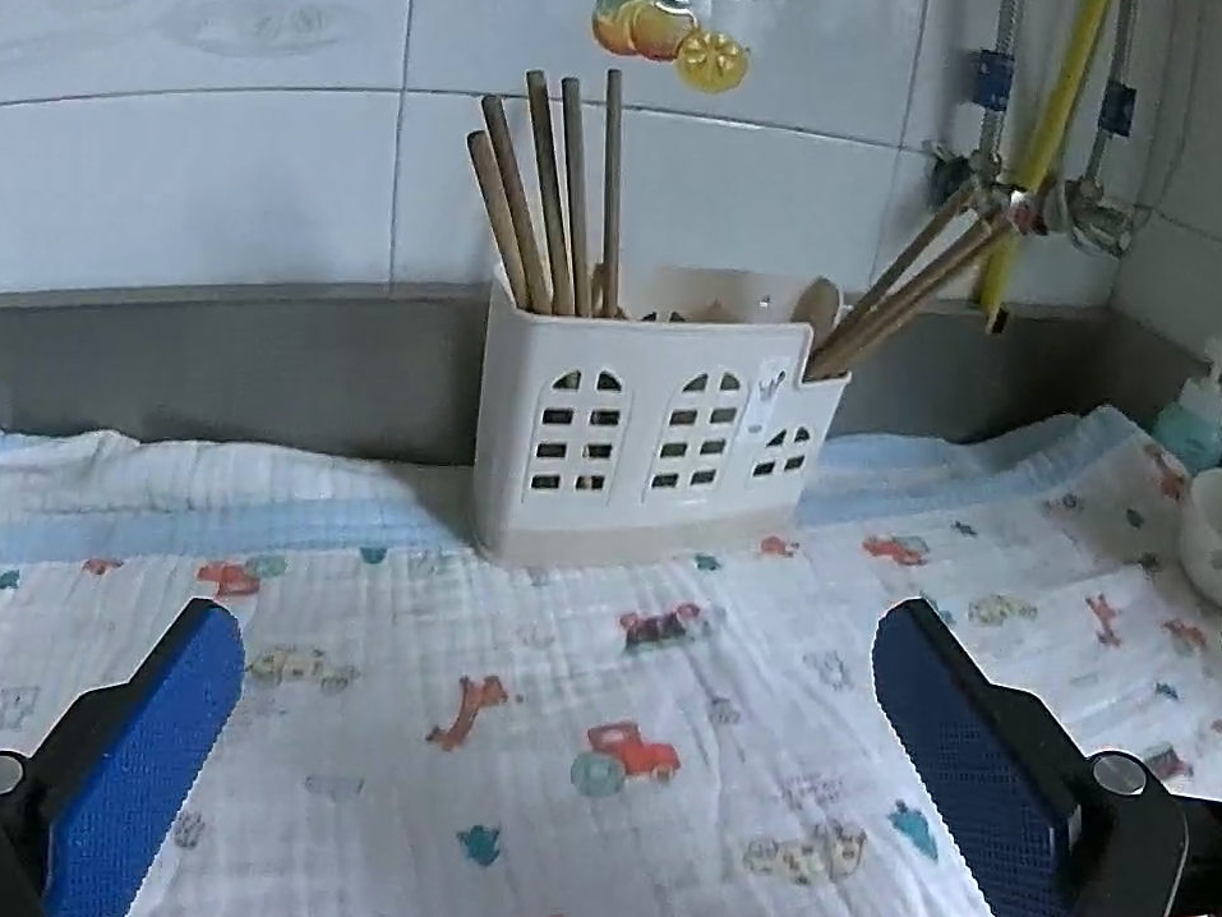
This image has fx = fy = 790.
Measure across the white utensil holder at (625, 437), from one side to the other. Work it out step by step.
Physical span: about 15.3 cm
Edge pixels: (656, 270), (664, 555)
Apparent span = sqrt((664 - 656)^2 + (555 - 270)^2) = 285 px
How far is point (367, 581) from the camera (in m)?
0.373
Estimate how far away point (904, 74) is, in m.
0.463
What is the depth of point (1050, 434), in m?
0.556
